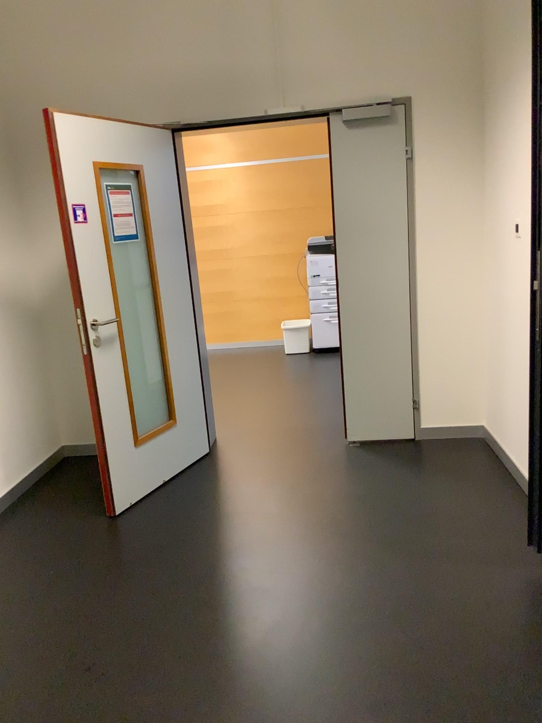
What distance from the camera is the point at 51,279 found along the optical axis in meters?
3.75

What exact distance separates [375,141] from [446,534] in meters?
2.18

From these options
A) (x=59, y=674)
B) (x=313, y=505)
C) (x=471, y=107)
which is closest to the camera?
(x=59, y=674)

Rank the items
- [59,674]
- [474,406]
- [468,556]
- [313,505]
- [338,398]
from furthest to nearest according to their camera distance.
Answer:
[338,398] > [474,406] > [313,505] > [468,556] > [59,674]

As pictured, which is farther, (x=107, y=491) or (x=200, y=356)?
(x=200, y=356)

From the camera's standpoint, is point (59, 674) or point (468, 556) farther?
point (468, 556)

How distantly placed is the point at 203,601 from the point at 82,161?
206 centimetres

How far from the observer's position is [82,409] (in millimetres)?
4059

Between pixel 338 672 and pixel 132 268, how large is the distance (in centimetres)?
223

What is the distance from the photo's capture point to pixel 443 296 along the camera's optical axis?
3617 mm

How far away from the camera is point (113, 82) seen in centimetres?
352

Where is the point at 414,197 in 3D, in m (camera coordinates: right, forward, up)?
(0.85, 3.51, 0.92)

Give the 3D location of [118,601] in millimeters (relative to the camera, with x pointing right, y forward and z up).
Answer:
(-598, 2361, -980)

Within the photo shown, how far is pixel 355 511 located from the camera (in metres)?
2.92

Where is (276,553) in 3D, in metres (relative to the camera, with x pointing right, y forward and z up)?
(0.03, 2.60, -0.87)

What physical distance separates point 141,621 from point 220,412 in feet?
8.32

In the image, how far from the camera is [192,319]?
382 centimetres

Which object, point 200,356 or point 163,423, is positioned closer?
point 163,423

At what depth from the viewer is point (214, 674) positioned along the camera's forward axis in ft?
6.33

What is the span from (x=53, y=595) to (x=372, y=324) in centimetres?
228

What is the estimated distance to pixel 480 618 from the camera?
6.72 ft

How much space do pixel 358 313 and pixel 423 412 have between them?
78cm

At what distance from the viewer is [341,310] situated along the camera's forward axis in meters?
3.73
